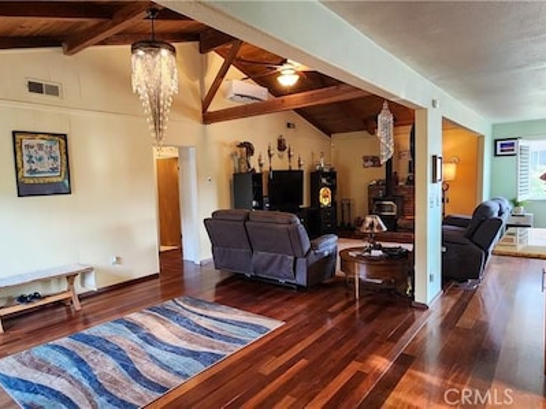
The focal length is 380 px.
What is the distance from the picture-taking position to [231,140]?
23.3ft

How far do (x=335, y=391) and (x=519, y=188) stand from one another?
7.75 meters

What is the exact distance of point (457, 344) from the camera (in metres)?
3.20

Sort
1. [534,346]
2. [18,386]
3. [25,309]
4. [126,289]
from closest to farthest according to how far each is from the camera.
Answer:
[18,386] → [534,346] → [25,309] → [126,289]

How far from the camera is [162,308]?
13.3ft

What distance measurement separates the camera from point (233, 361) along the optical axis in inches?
114

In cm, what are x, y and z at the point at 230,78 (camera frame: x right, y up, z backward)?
(-80, 230, -690)

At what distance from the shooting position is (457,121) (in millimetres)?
5315

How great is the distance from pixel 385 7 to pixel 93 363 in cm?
316

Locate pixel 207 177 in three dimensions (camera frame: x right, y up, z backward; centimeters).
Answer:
(-117, 48, -657)

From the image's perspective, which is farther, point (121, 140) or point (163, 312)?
point (121, 140)

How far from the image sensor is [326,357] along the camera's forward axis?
295 centimetres

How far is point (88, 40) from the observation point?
3933mm

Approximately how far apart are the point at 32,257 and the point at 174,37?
140 inches

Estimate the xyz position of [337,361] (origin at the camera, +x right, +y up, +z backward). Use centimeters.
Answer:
(47, -118, -289)

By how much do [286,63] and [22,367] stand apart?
4607 mm

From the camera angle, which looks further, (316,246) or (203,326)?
(316,246)

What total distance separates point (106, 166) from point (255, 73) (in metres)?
3.71

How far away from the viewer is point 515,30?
8.66ft

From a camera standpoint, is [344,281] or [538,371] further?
[344,281]

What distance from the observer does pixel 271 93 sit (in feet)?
26.4

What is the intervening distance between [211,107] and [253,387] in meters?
5.00

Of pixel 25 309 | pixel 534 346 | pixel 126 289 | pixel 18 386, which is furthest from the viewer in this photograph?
pixel 126 289
